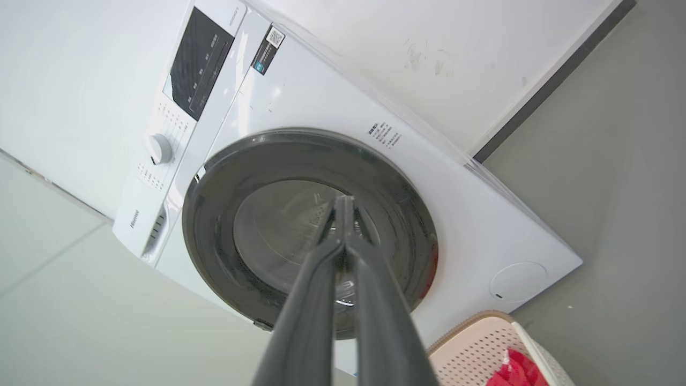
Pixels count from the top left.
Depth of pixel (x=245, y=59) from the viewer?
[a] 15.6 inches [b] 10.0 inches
[a]

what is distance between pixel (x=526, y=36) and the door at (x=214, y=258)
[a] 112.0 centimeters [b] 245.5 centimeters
[a]

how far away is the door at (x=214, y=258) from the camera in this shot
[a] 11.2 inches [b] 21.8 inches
[b]

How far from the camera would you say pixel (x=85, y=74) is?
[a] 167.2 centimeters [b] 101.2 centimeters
[b]

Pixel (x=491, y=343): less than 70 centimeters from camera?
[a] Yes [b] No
[a]

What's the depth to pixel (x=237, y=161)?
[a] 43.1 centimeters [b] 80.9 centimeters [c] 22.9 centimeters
[a]

